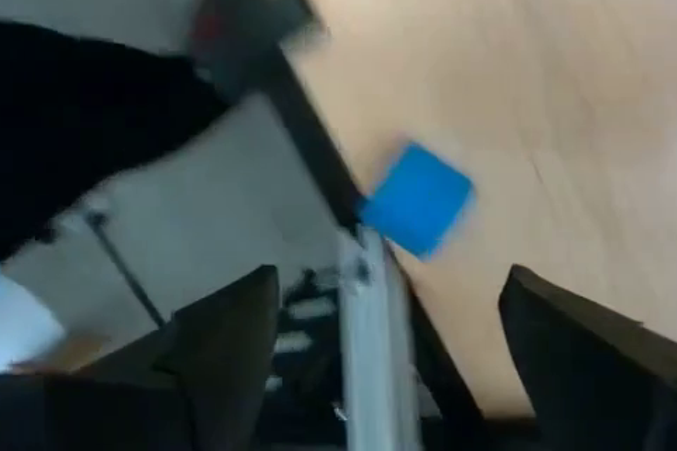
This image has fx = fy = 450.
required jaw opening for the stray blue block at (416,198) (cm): 3.2
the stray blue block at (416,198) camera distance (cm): 16.8
